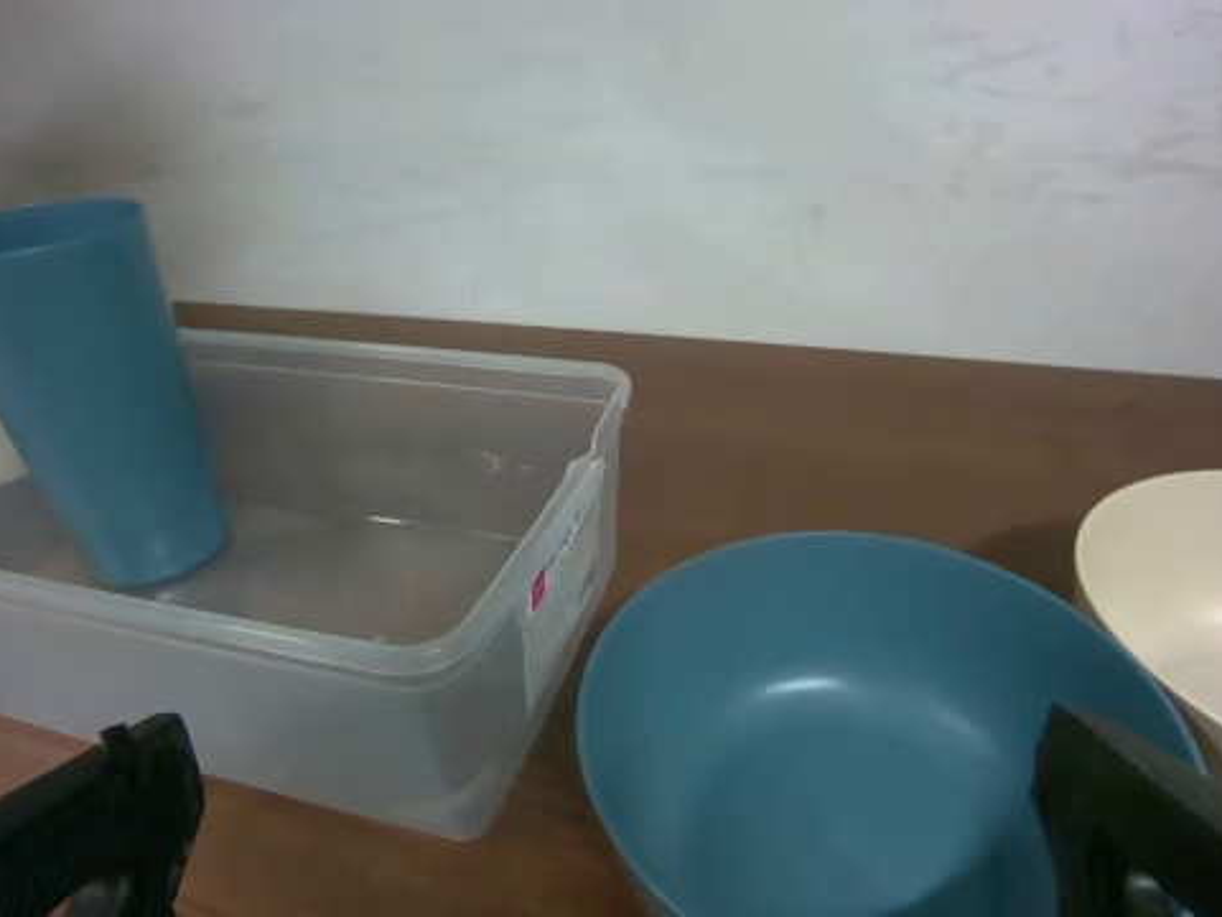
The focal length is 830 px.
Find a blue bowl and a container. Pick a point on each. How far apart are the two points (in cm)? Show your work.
Blue bowl: pixel (826, 678), depth: about 31.2 cm
Container: pixel (357, 653), depth: about 22.5 cm
Offset in the image plane: about 15.5 cm
Depth offset = 31.2 - 22.5 = 8.7 cm
Distance = sqrt(offset in the image plane^2 + depth offset^2) = sqrt(15.5^2 + 8.7^2) = 17.8 cm
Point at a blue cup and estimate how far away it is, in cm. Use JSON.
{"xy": [39, 281], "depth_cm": 31.5}
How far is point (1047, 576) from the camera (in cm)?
38.0
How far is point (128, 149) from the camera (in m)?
0.710
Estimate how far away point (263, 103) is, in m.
0.650
